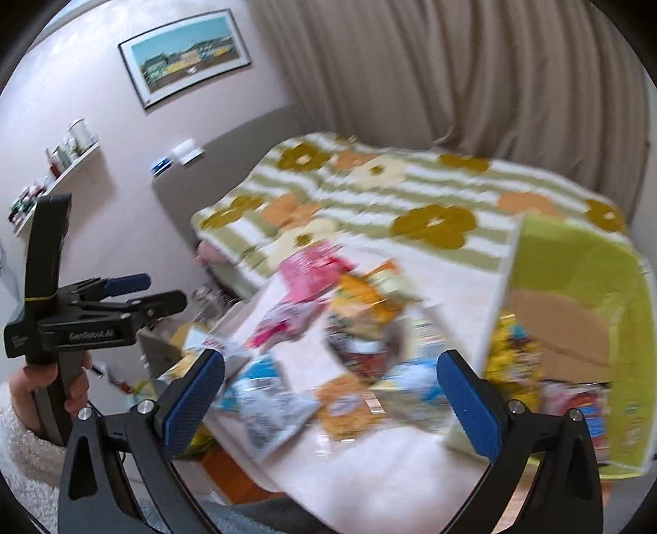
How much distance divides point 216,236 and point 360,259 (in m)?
0.703

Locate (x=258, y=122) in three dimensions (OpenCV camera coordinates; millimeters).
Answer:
(-428, -961, 1277)

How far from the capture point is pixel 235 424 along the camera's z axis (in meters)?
0.305

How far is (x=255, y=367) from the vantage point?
0.998ft

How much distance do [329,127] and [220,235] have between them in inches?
42.97

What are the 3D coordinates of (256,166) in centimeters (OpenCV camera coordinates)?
(-40.5, -63.0, 126.5)

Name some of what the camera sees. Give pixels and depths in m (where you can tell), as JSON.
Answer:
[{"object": "wall shelf", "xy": [83, 157]}, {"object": "box", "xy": [575, 266]}, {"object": "gold pack", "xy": [509, 352], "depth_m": 0.218}, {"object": "red pack", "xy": [575, 402]}, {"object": "white-covered table", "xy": [369, 473], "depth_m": 0.224}]

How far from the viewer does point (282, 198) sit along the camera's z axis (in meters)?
1.020

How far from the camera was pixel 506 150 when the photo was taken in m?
0.937

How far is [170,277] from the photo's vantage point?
1251 millimetres

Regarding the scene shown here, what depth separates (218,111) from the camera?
3.635 ft

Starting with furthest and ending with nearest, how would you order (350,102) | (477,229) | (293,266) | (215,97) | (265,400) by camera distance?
(350,102)
(215,97)
(477,229)
(293,266)
(265,400)

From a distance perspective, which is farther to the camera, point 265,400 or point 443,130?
point 443,130

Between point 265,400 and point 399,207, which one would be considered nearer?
point 265,400

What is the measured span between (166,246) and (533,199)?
1727 millimetres

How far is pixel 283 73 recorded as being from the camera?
122.0 cm

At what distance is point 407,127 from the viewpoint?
119.5 centimetres

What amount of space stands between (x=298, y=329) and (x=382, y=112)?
54.38 inches
